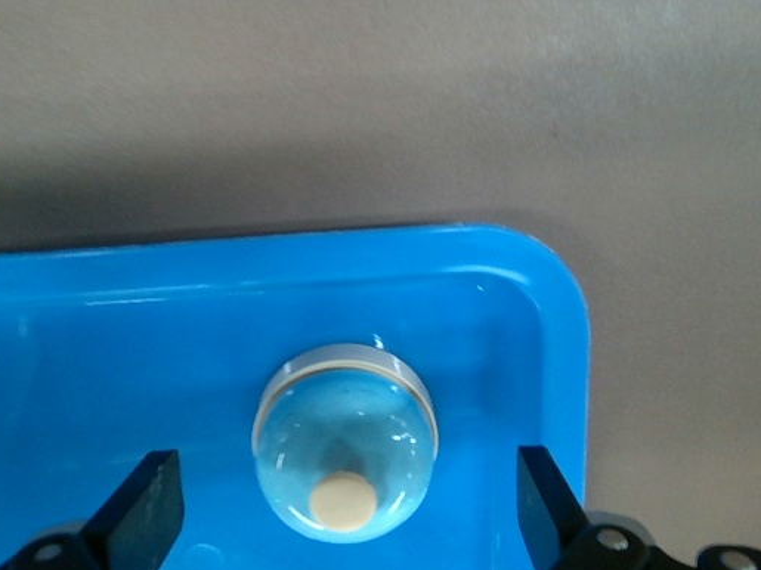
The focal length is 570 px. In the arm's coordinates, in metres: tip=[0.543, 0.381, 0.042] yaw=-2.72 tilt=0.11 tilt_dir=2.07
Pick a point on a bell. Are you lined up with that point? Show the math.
Bell: at (346, 442)
Going straight down, the gripper lands at: (349, 440)
Gap right in the image ≈ -0.002 m
Gap up in the image ≈ -0.001 m
Image right, in the arm's axes = (cos(yaw), sin(yaw)) = (cos(-2.72), sin(-2.72)) = (-0.912, -0.409)
Image up, in the arm's axes = (-sin(yaw), cos(yaw)) = (0.409, -0.912)
Move = gap right × image right + gap up × image up = -0.002 × (-0.912, -0.409) + (-0.001) × (0.409, -0.912) = (0.001, 0.002) m
Goal = tip + move = (0.543, 0.381) + (0.001, 0.002) = (0.544, 0.383) m
Length of the move = √(0.001² + 0.002²) = 0.002 m
Lined up (within 0.02 m)? 0.002 < 0.02, so yes
